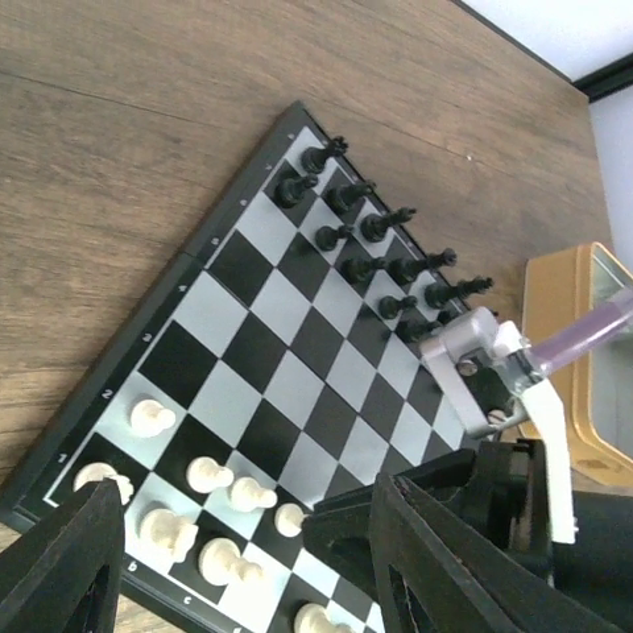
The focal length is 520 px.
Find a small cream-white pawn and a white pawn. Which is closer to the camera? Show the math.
Small cream-white pawn: pixel (168, 530), depth: about 21.0 cm
White pawn: pixel (206, 475), depth: about 23.3 cm
Compare the depths: 21.0 < 23.3
Closer: small cream-white pawn
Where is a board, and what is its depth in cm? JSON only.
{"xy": [282, 375], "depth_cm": 27.9}
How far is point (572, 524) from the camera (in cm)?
17.5
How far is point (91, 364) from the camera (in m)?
0.23
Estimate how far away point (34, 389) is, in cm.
22.1
